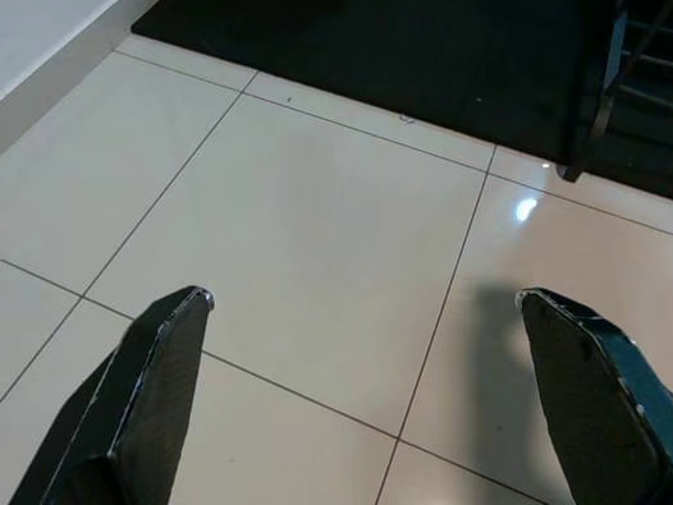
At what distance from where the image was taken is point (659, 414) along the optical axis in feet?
0.233

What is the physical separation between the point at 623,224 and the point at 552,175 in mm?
163

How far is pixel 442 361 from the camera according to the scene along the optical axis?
33.09 inches

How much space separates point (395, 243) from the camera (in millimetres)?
941

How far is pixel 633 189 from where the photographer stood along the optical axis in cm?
105.6

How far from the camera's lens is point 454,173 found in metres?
1.036

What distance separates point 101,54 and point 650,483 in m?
1.292

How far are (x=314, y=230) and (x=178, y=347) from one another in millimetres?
854

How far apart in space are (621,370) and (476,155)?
1.042 metres

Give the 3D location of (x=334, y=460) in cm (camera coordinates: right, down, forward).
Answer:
(-0.3, 30.0, 75.7)

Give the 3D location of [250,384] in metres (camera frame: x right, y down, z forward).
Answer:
(-0.133, 0.201, 0.800)

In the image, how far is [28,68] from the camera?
98.0 centimetres

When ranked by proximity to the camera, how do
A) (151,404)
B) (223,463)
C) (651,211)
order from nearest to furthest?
1. (151,404)
2. (223,463)
3. (651,211)

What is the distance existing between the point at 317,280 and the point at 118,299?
0.331 m

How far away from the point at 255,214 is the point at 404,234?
0.908ft

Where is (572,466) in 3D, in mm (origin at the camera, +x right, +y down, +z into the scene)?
(39, 35, 86)

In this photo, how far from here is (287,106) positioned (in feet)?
3.625

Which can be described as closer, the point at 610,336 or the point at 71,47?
the point at 610,336

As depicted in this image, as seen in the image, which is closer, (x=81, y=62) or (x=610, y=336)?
(x=610, y=336)

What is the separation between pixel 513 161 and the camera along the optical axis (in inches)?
41.97

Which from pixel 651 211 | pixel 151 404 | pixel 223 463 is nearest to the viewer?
pixel 151 404

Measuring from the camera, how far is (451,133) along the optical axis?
109.3 centimetres

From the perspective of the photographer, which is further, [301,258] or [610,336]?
[301,258]
